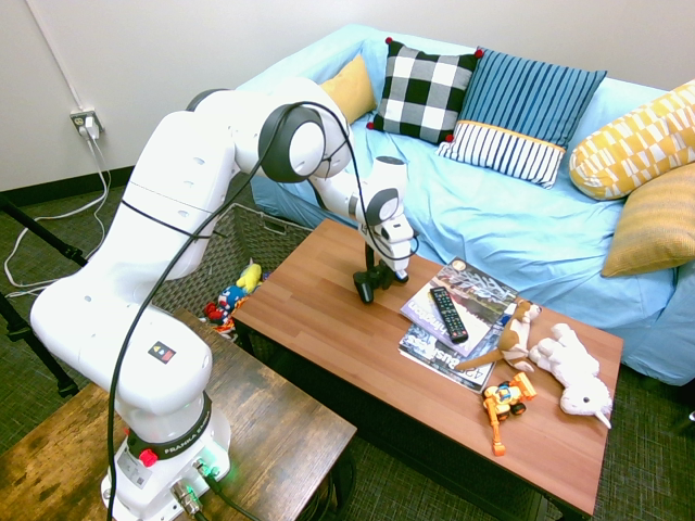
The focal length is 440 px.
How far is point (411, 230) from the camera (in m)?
1.061
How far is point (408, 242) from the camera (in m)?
1.068
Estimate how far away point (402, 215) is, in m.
1.083
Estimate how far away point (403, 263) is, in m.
1.082
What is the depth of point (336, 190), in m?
0.986
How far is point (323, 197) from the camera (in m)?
0.990
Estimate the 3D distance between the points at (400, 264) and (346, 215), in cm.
18.9
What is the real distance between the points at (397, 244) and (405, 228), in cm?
4.4
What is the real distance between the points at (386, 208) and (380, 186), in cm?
5.2
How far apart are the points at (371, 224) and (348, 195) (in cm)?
8.1
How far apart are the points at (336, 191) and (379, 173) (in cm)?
10.5
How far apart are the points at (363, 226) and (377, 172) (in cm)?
23.6
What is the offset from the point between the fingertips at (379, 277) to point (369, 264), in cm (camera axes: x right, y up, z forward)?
-2.6, 3.6, 1.4
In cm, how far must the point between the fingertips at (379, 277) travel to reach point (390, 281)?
5.5
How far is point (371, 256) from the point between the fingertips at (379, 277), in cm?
6.1
